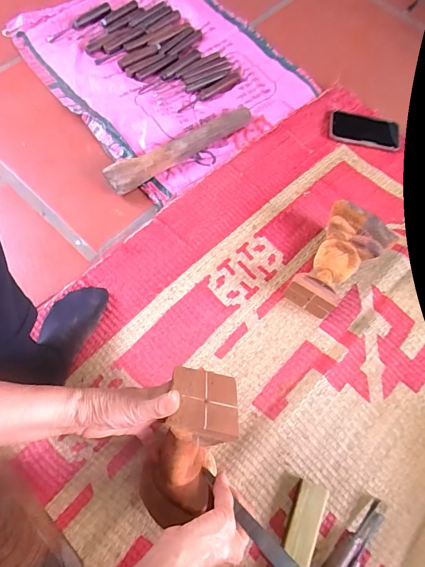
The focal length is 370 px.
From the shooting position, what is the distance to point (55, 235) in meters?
0.673

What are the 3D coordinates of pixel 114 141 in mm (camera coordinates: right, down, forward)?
(-193, -279, 729)

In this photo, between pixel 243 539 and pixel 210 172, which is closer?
pixel 243 539

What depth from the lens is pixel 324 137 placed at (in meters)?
0.759

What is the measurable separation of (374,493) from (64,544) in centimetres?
42.5

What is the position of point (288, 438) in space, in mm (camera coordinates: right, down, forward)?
(113, 230, 552)

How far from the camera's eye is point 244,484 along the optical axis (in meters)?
0.527

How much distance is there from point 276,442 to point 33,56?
3.022 ft

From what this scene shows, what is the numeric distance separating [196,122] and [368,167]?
1.168 ft

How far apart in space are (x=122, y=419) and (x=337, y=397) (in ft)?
1.164

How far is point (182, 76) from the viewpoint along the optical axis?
0.801 meters

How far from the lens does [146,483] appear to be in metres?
0.468

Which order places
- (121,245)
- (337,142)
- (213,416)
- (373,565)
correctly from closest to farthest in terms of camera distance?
(213,416) → (373,565) → (121,245) → (337,142)

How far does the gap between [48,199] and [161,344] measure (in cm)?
36.6

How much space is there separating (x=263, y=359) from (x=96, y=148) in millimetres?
515

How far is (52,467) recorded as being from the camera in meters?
0.528

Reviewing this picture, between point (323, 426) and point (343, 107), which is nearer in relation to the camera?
point (323, 426)

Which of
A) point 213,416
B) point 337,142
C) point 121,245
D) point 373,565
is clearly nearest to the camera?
point 213,416

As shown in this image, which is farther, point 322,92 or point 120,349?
point 322,92

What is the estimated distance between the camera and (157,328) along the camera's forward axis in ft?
2.005

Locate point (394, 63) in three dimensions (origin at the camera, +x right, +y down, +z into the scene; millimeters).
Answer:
(384, -465, 785)

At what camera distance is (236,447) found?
0.544 m

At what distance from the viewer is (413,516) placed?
510 mm
